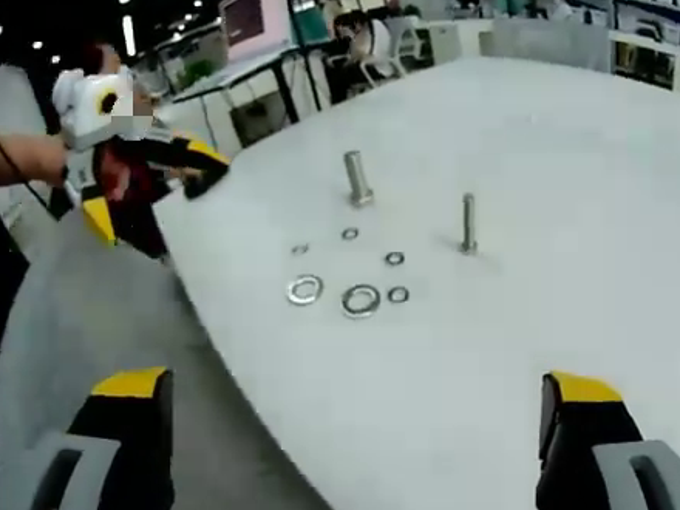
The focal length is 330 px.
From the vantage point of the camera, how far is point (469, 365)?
0.643 feet

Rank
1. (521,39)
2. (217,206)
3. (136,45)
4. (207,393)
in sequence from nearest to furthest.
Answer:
(207,393) → (217,206) → (521,39) → (136,45)

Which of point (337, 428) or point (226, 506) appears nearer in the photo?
point (226, 506)

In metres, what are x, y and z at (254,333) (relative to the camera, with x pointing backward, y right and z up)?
(-0.273, -0.074, -0.068)

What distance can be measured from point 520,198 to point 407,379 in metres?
0.227

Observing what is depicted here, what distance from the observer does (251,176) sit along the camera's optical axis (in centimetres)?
55.3

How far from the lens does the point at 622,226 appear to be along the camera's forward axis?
229 mm

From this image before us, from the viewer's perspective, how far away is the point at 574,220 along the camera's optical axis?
258mm

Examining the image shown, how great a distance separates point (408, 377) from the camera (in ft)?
0.669

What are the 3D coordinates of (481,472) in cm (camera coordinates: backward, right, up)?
(-14.1, 7.7, -12.2)

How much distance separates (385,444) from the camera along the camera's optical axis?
17.3 cm

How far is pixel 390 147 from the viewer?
0.489 metres

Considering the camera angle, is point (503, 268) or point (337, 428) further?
point (503, 268)

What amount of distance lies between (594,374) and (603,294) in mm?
71

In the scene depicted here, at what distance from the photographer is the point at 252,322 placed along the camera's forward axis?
0.284 meters

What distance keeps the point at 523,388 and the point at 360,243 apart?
206 millimetres

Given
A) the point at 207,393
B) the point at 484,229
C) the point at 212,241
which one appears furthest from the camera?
the point at 212,241

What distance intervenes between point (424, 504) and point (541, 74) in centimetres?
91.5

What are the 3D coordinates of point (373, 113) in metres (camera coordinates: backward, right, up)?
(-0.654, 0.071, 0.301)

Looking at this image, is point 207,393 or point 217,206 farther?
point 217,206

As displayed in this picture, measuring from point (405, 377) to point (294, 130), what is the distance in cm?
63.6

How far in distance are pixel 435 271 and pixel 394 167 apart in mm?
207

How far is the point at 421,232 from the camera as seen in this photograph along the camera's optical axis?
31.3 cm
